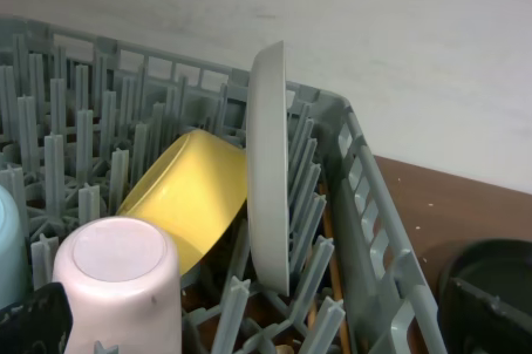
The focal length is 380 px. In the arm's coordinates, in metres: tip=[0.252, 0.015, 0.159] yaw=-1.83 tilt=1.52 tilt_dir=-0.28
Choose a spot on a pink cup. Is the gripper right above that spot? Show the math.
Pink cup: pixel (117, 284)
Going straight down, the gripper lands: below the image
Offset right in the image ≈ -0.047 m
Offset up in the image ≈ 0.057 m
Image right, in the arm's axes = (cos(yaw), sin(yaw)) = (cos(-1.83), sin(-1.83)) = (-0.256, -0.967)
Image up, in the arm's axes = (-sin(yaw), cos(yaw)) = (0.967, -0.256)
Move = offset right * image right + offset up * image up = -0.047 * (-0.256, -0.967) + 0.057 * (0.967, -0.256) = (0.067, 0.031) m
Goal = tip + move = (0.252, 0.015) + (0.067, 0.031) = (0.319, 0.046) m
Distance to move = sqrt(0.067^2 + 0.031^2) = 0.074 m
Lined up (within 0.02 m)? 0.074 >= 0.02, so no
